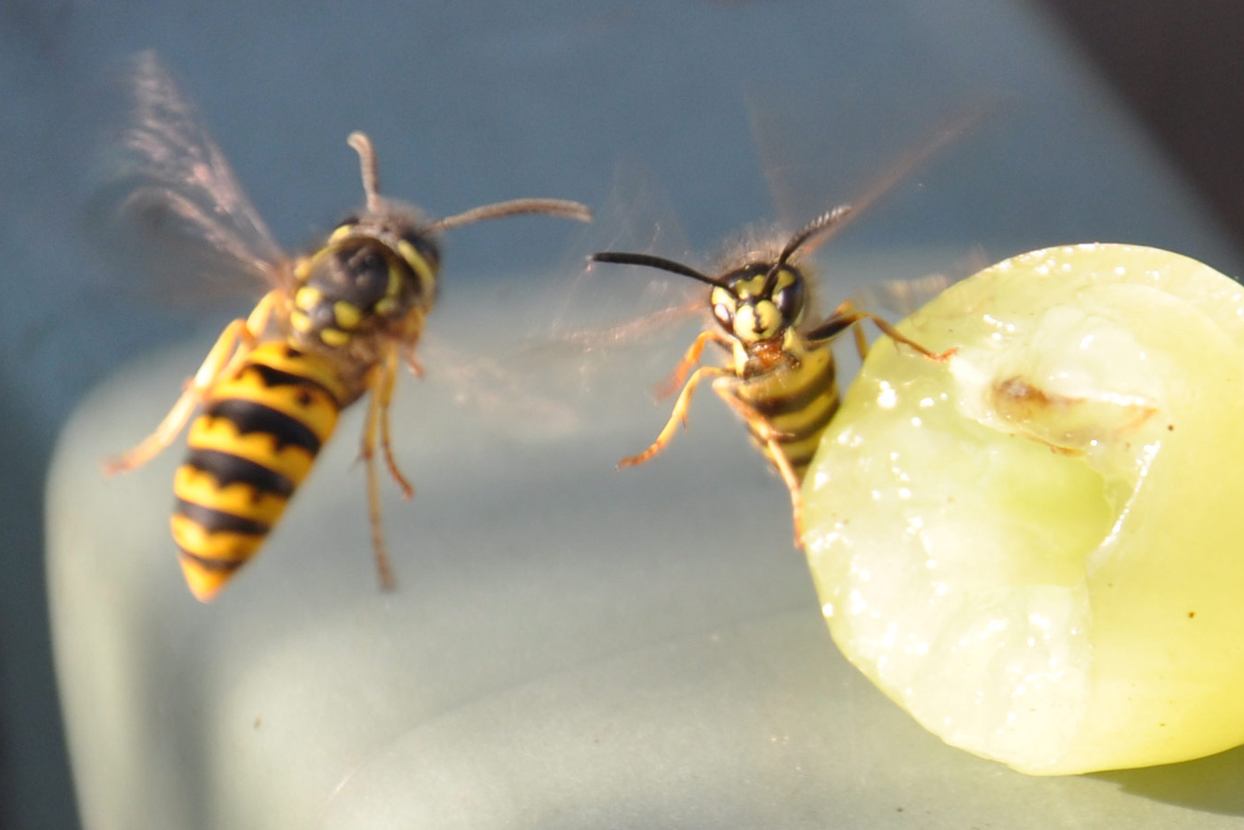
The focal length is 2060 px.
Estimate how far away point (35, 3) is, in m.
0.095
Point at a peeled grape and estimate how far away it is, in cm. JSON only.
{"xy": [1107, 515], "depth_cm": 6.6}
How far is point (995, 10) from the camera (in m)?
0.102
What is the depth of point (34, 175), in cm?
9.0
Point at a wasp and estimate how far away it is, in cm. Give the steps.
Pixel: (285, 336)
Opposite edges: (211, 598), (353, 134)
Apparent size = sqrt((353 - 211)^2 + (598 - 134)^2) = 485 px
Actual size: about 1.7 cm
Distance = focal length * actual size / apparent size = 2060 * 1.7 / 485 = 7.2 cm
